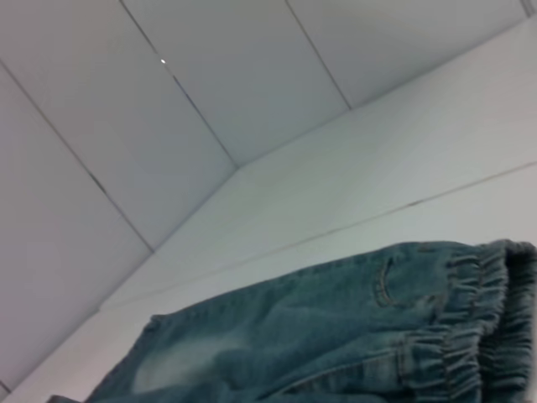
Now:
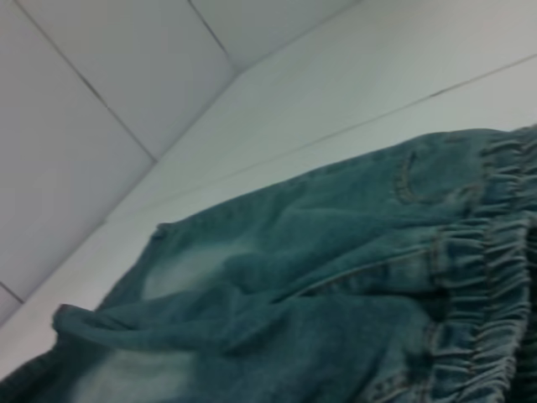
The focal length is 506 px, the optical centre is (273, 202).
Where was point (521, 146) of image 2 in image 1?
[479, 261]
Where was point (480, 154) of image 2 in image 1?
[446, 266]
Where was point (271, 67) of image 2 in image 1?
[268, 166]
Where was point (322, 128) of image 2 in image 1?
[313, 228]
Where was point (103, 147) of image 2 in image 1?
[104, 236]
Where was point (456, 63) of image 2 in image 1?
[432, 176]
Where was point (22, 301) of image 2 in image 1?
[9, 391]
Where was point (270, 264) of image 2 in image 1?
[258, 361]
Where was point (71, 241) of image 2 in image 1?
[64, 329]
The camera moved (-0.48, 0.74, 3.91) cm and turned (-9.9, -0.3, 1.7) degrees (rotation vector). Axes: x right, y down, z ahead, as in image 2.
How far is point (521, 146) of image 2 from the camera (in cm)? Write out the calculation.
In image 1: (479, 261)
Lens distortion: small
Without the rotation = (479, 261) rotated by (9.9, 0.3, -1.7) degrees = (482, 167)
Parallax in x = 482 - 521 = -39 px
Pixels from centre = 482 - 273 = 209 px
Depth = (focal length × move right - pixels from centre × move ahead) / parallax = (506 × (-0.48) - 209 × 3.91) / (-39) = (-242.88 - 817.19) / (-39) = -1060.07 / (-39) = 27.2 cm
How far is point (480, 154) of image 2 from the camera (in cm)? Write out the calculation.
In image 1: (446, 266)
Lens distortion: small
Without the rotation = (446, 266) rotated by (9.9, 0.3, -1.7) degrees = (448, 173)
Parallax in x = 448 - 480 = -32 px
Pixels from centre = 448 - 273 = 175 px
Depth = (focal length × move right - pixels from centre × move ahead) / parallax = (506 × (-0.48) - 175 × 3.91) / (-32) = (-242.88 - 684.25) / (-32) = -927.13 / (-32) = 29.0 cm
